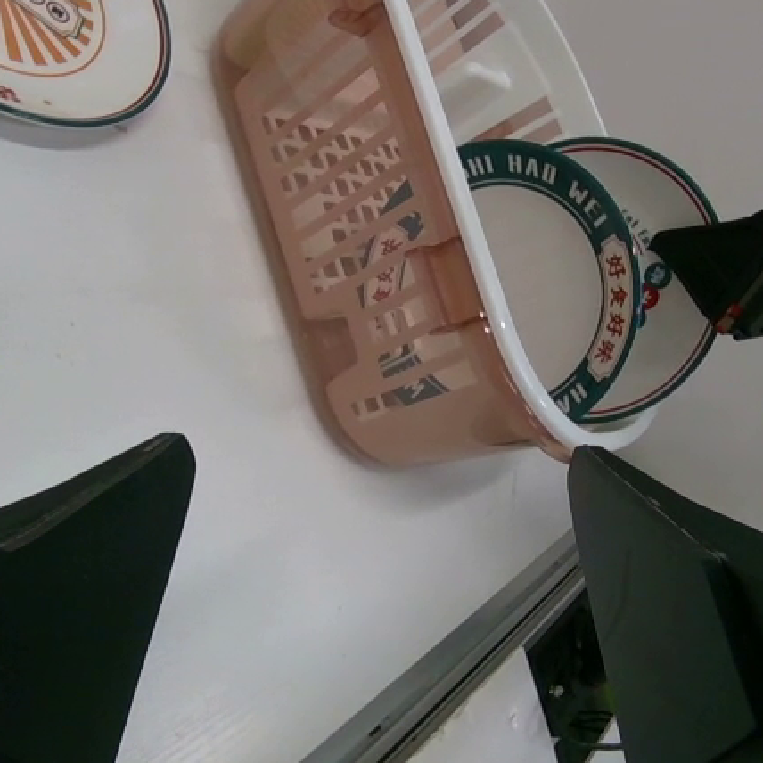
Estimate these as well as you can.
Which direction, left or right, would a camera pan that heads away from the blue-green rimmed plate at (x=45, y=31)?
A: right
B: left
A
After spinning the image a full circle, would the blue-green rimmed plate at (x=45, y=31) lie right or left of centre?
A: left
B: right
A
